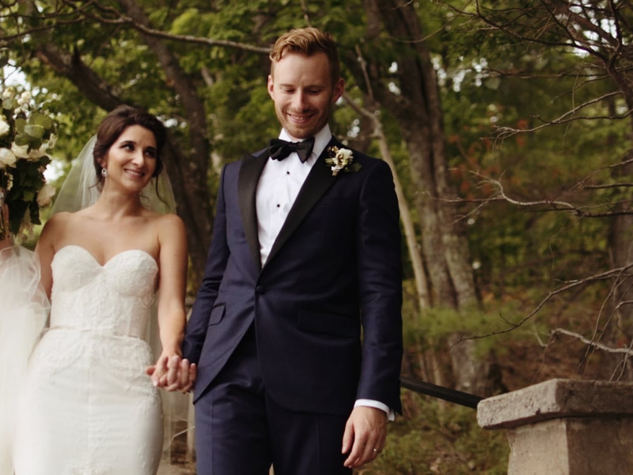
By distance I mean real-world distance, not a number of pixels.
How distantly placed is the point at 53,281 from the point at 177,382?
1.09m

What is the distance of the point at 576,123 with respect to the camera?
12.4 m

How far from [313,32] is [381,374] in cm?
104

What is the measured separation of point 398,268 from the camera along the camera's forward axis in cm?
295

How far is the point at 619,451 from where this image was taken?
3134 millimetres

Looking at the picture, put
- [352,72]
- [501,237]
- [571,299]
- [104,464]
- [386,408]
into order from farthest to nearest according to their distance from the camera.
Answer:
[501,237] → [571,299] → [352,72] → [104,464] → [386,408]

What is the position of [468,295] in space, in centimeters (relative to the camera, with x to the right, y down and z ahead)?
(130, 50, 854)

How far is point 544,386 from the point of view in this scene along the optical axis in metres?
3.09

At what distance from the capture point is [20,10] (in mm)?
6320

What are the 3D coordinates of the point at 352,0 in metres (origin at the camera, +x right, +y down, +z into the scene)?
(0.28, -1.91, 7.93)

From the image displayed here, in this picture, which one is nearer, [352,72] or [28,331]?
[28,331]

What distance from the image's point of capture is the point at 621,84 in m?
3.34

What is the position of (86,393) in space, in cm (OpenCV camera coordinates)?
(-86, 58, 360)

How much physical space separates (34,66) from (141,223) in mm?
5212

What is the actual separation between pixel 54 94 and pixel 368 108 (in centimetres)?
287

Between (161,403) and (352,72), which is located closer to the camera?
(161,403)

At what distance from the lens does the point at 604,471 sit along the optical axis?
10.2 ft

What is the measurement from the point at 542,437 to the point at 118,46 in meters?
6.79

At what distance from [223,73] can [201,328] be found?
25.4 feet

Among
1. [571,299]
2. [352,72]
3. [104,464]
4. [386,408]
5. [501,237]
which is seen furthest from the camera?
[501,237]

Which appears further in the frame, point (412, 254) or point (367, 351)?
point (412, 254)

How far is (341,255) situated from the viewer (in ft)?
9.75

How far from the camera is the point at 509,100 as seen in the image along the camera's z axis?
12403 millimetres
